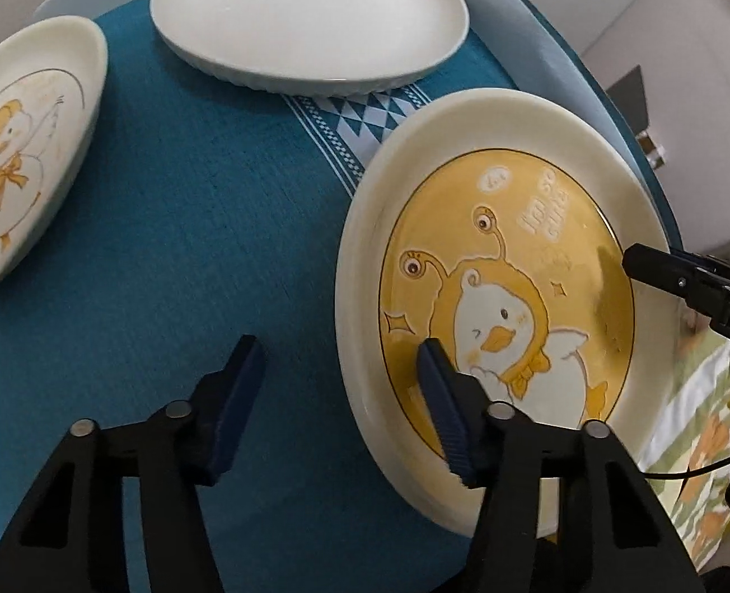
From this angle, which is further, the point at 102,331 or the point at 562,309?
the point at 562,309

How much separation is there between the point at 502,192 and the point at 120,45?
0.241m

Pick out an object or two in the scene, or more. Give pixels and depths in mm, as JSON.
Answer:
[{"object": "yellow duck plate", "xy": [504, 273], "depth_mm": 148}]

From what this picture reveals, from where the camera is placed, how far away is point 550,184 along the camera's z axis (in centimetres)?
15.3

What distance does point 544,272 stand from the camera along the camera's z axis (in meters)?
0.153

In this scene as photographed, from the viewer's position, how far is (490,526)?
0.157 feet

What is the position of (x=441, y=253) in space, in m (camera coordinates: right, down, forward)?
(0.032, -0.018, 0.141)

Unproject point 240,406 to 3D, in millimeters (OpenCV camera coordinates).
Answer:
(-34, 31, 87)

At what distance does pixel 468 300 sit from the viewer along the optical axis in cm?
14.3

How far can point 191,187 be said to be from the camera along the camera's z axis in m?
0.129

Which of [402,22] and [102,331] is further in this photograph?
[402,22]

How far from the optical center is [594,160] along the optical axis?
144mm

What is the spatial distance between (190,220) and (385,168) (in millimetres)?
83

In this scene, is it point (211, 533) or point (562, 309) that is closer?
point (211, 533)

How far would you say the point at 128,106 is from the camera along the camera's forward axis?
124mm

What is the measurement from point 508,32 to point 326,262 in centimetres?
18.6

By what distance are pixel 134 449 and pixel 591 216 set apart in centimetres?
22.1

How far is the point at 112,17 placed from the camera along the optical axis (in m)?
0.125
